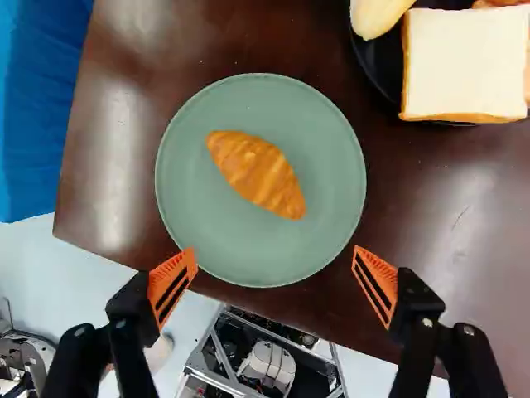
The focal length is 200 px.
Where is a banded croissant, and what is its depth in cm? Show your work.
Location: (257, 174)
Edges: (206, 144), (302, 194)
Size in pixels = √((302 − 206)² + (194 − 144)²) = 108 px
Real size ≈ 12.4 cm
Distance = focal length × real size / size in pixels = 200 × 12.4 / 108 = 23.0 cm
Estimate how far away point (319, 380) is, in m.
0.737
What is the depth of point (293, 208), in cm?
22.5
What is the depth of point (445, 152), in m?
0.233
